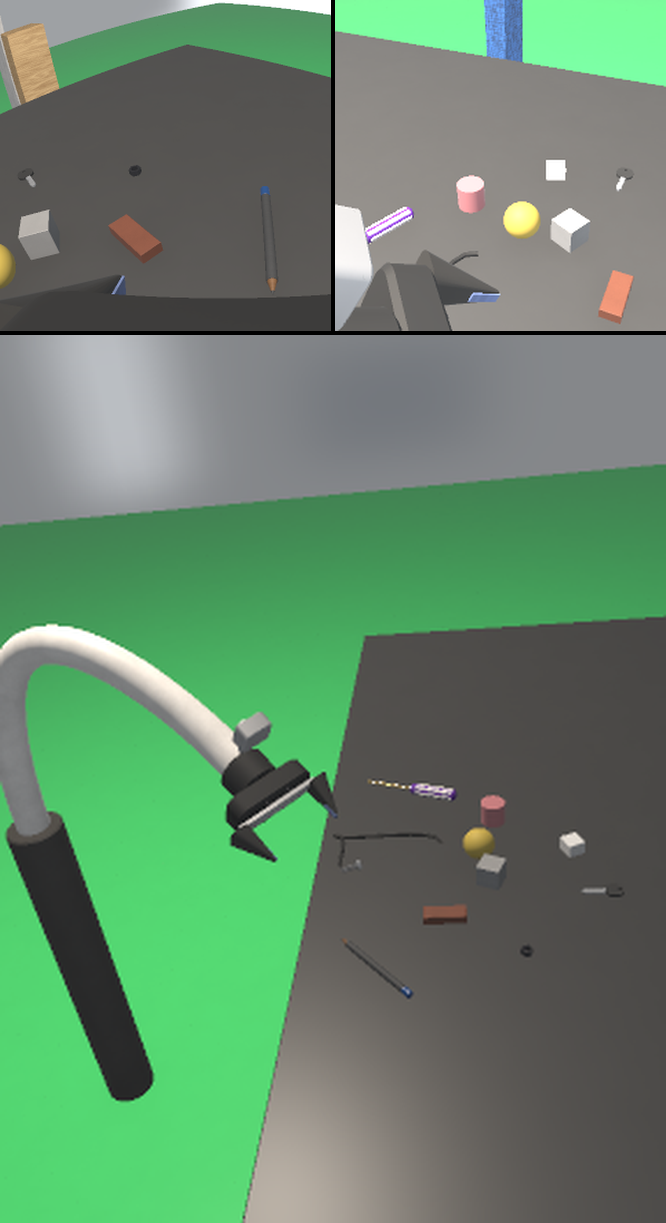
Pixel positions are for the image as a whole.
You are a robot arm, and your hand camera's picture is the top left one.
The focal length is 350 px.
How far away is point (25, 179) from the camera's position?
1.449ft

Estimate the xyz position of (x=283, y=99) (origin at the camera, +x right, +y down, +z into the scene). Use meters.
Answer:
(0.186, -0.106, 0.526)

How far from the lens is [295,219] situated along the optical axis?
306 mm

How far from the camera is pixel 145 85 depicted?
26.24 inches

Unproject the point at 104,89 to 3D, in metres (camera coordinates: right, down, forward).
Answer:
(-0.124, -0.151, 0.684)

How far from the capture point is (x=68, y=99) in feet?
2.203

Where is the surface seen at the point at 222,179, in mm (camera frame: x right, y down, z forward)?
(62, 15, 377)

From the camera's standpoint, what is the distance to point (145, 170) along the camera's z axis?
0.416m

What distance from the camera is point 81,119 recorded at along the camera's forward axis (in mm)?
574

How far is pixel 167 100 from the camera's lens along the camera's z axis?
583 mm

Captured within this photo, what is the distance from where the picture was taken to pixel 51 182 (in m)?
0.427

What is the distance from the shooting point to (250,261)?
275 millimetres
